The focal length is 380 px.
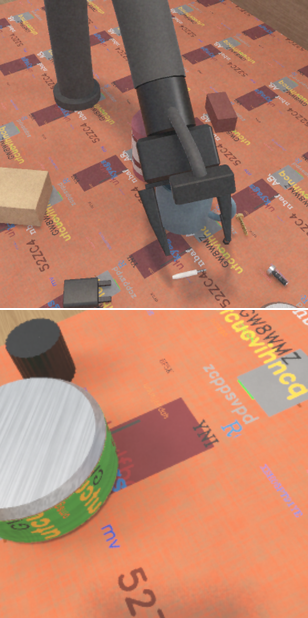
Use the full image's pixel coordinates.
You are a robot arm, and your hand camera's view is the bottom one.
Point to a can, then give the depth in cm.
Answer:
(30, 460), 17.7 cm

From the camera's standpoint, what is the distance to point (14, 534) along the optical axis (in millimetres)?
179

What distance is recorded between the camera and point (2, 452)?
0.182 m

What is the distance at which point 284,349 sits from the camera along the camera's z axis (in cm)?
24.2

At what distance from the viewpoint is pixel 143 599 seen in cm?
16.9

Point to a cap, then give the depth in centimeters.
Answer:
(40, 350), 22.8 centimeters

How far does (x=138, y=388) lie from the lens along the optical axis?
0.242 meters

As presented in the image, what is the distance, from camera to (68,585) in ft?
0.582

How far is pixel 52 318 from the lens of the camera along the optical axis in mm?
1585

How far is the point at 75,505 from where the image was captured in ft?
0.578
